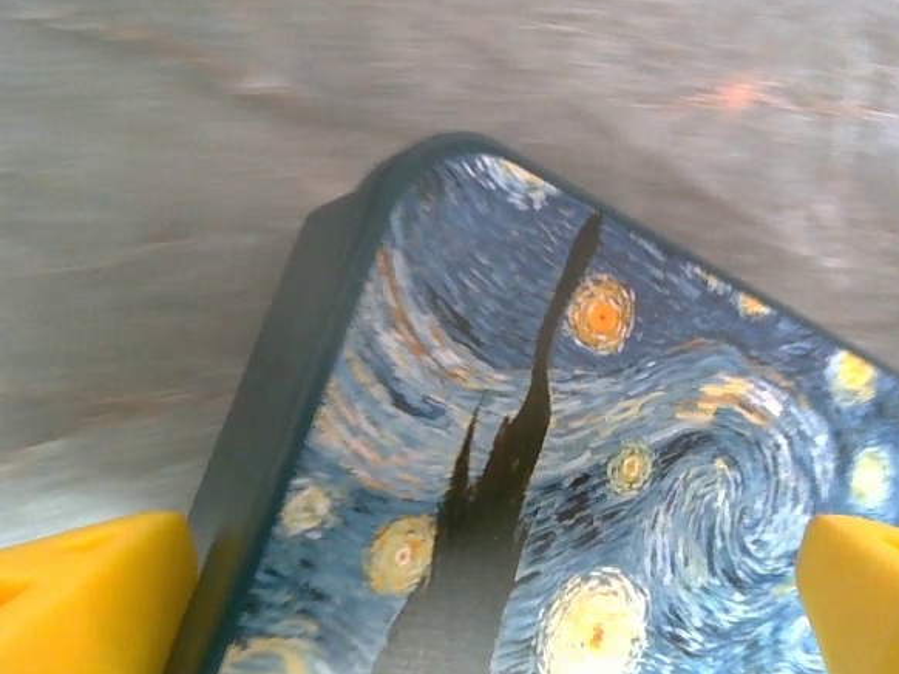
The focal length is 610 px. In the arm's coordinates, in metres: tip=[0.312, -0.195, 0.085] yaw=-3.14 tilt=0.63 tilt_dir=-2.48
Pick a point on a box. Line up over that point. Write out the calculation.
Box: at (617, 458)
Going straight down, the gripper lands at: (494, 543)
Offset right in the picture: about 0.021 m
Offset up in the picture: about 0.011 m
Picture right, in the arm's axes = (cos(yaw), sin(yaw)) = (cos(-3.14), sin(-3.14)) = (-1.000, -0.002)
Picture up, in the arm's axes = (-sin(yaw), cos(yaw)) = (0.002, -1.000)
Move = offset right * picture right + offset up * picture up = 0.021 * (-1.000, -0.002) + 0.011 * (0.002, -1.000) = (-0.021, -0.011) m
New position = tip + move = (0.312, -0.195) + (-0.021, -0.011) = (0.291, -0.206) m
Length of the move = sqrt((-0.021)^2 + (-0.011)^2) = 0.024 m
Lined up before the move (within 0.02 m)? 0.024 >= 0.02, so no
